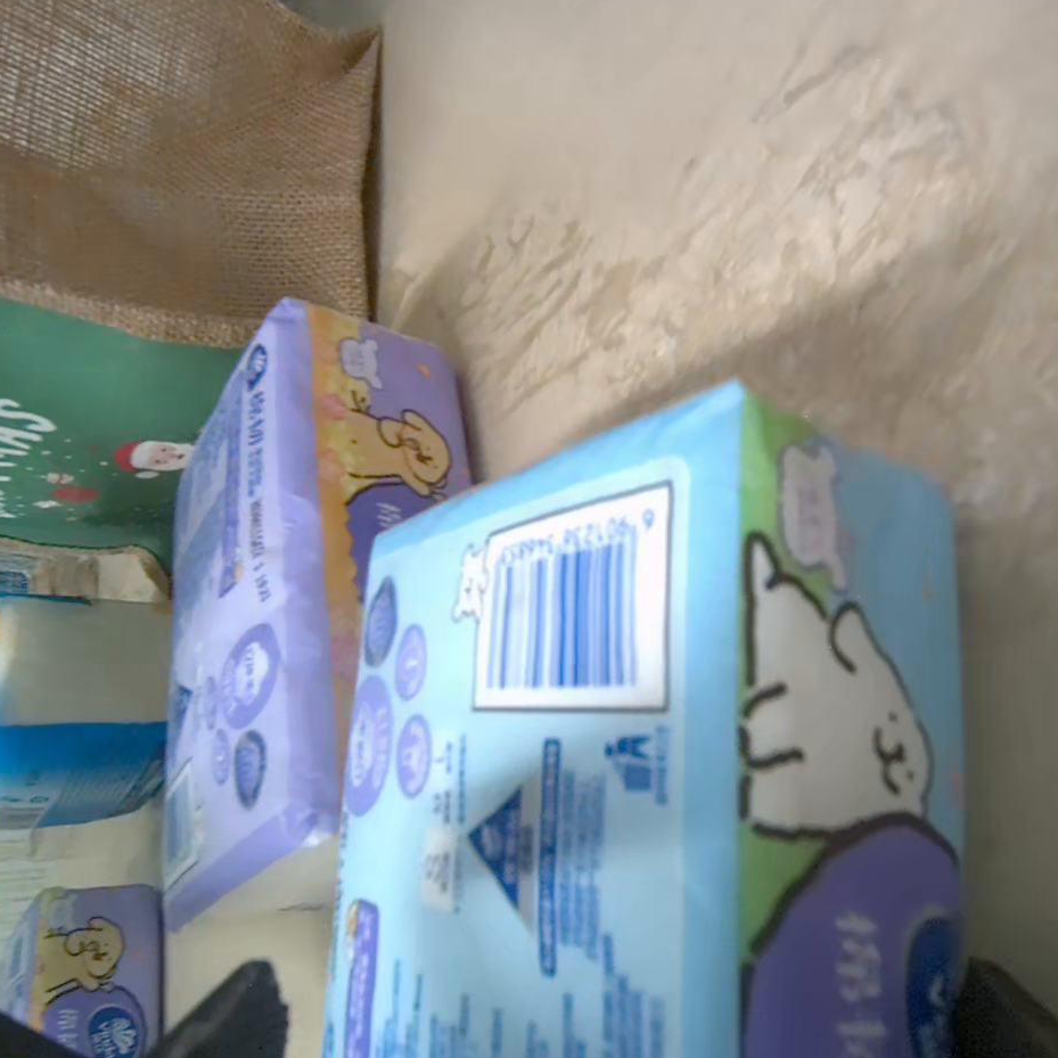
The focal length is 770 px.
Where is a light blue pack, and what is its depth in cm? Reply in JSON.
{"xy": [649, 944], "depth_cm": 8.4}
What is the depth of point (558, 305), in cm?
21.1
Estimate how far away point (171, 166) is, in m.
0.287
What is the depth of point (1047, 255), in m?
0.119
